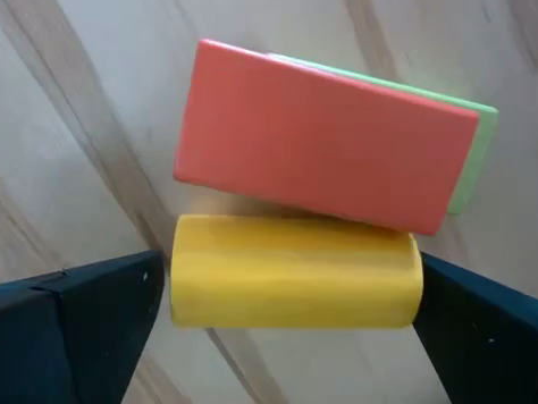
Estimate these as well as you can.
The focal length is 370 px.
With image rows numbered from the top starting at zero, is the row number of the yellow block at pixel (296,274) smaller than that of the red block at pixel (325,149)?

no

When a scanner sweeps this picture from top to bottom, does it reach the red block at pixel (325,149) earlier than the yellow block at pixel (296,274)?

yes

